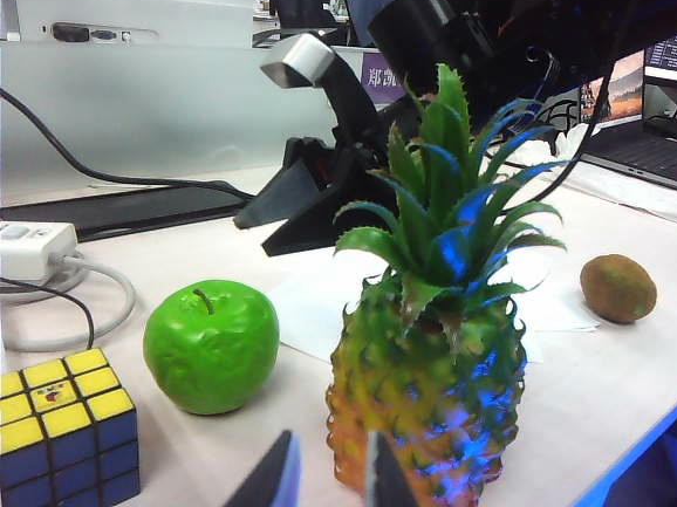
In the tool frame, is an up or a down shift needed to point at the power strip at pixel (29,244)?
down
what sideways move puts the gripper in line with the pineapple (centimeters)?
2.7 right
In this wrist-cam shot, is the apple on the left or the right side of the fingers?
left
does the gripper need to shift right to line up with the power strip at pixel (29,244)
No.
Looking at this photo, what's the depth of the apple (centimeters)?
30.6
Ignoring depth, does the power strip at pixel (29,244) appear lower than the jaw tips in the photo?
No.
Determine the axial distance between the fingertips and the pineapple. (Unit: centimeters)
11.5
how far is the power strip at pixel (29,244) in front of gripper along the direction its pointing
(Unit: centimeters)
28.7
